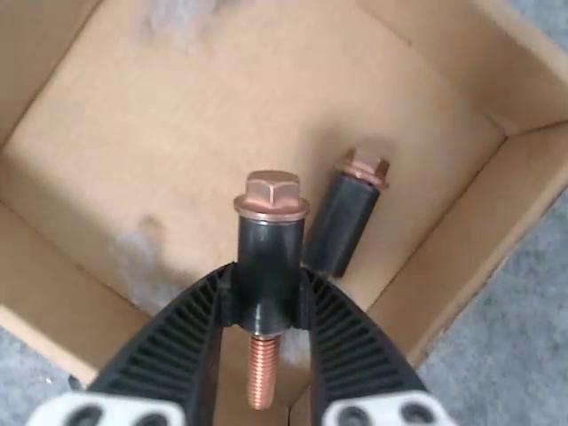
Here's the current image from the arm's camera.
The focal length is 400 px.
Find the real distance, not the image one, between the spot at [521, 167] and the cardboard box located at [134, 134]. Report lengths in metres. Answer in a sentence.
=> Measured point to point, the spot at [521, 167] and the cardboard box located at [134, 134] are 0.156 m apart.
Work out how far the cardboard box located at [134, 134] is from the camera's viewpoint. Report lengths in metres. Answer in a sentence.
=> Relative to the camera, the cardboard box located at [134, 134] sits at a depth of 0.178 m.
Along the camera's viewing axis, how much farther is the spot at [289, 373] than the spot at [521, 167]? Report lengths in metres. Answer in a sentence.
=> The distance from the camera to the spot at [289, 373] exceeds that to the spot at [521, 167] by 0.037 m.
